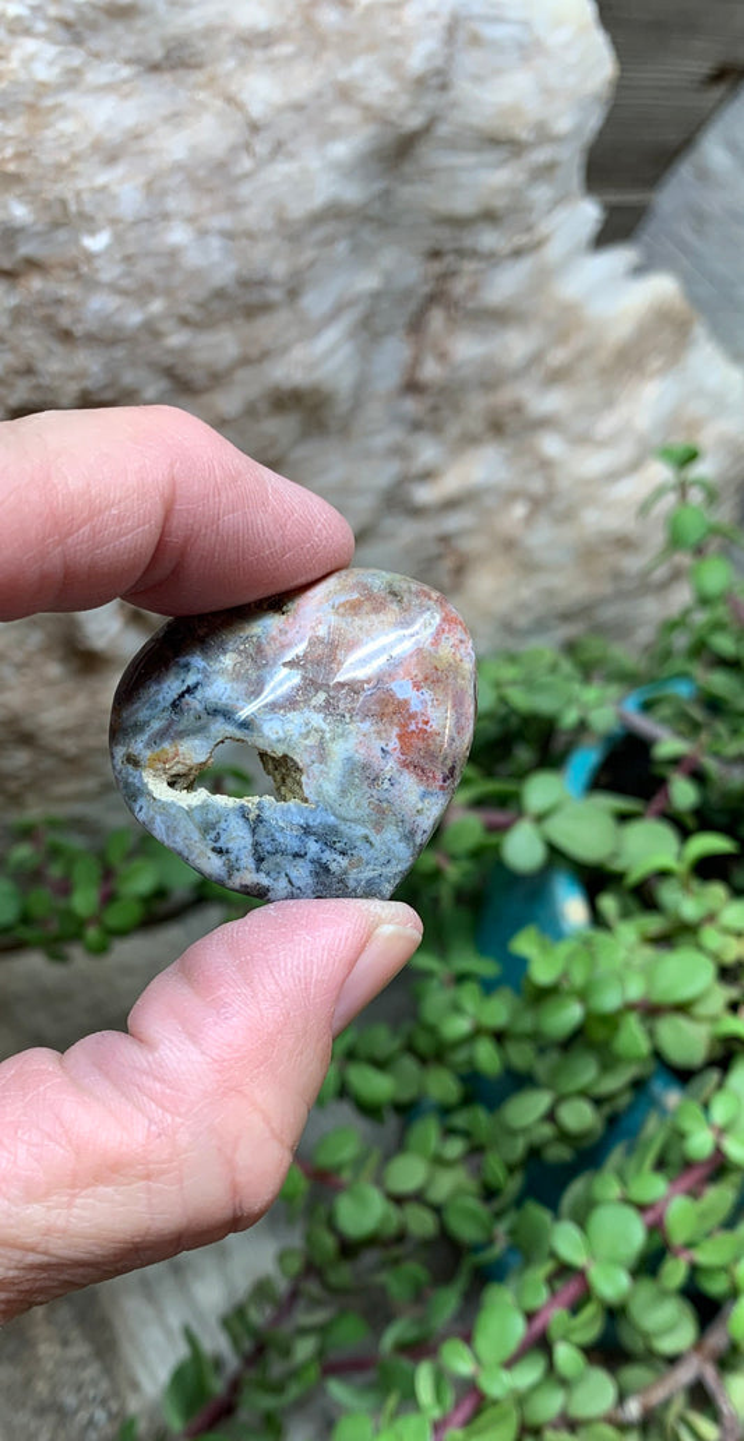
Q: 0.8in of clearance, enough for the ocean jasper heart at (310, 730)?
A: nope
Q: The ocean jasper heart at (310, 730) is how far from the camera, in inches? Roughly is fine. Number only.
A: 6
